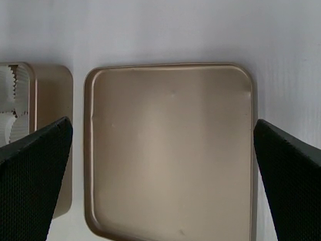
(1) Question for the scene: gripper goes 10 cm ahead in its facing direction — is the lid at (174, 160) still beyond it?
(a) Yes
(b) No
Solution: (b)
